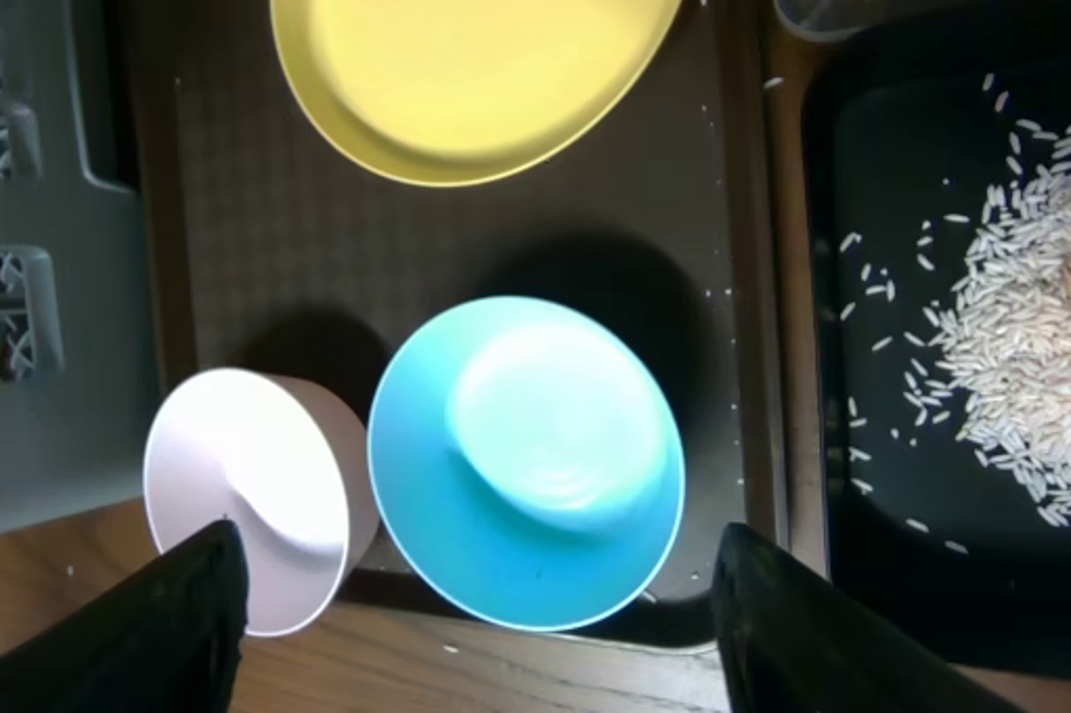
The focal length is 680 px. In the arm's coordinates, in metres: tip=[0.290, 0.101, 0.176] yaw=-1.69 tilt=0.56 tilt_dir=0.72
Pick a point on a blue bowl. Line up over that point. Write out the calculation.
Blue bowl: at (529, 462)
Spot straight below the gripper: (664, 410)
Offset right in the image ≈ -0.057 m
Offset up in the image ≈ -0.030 m
Image right, in the arm's axes = (cos(yaw), sin(yaw)) = (cos(-1.69), sin(-1.69)) = (-0.119, -0.993)
Image up, in the arm's axes = (-sin(yaw), cos(yaw)) = (0.993, -0.119)
Move = offset right × image right + offset up × image up = -0.057 × (-0.119, -0.993) + (-0.030) × (0.993, -0.119) = (-0.023, 0.060) m
Goal = tip + move = (0.290, 0.101) + (-0.023, 0.060) = (0.267, 0.161) m
Distance to move = √((-0.023)² + 0.060²) = 0.064 m
Already lined up (within 0.02 m)? 0.064 ≥ 0.02, so no
